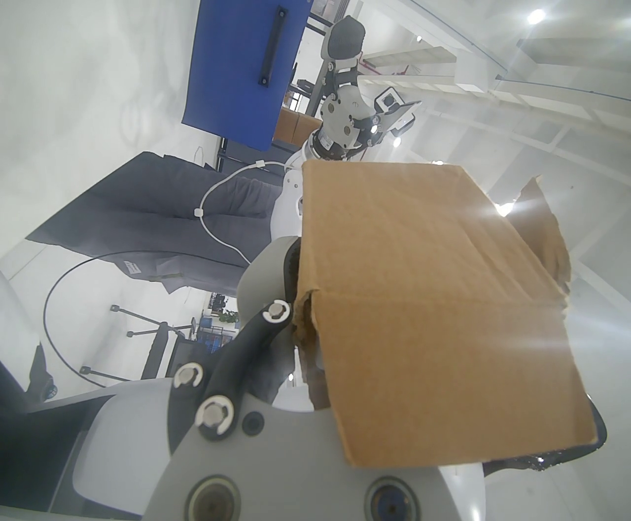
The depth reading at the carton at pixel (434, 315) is 7.0 cm.
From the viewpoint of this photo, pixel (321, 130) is 35.3 cm away.
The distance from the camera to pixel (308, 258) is 8.1 cm.
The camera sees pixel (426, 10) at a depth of 424.0 cm.
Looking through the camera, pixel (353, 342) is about 6.5 cm away.
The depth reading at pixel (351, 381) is 6.0 cm.
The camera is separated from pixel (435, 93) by 608.7 cm.
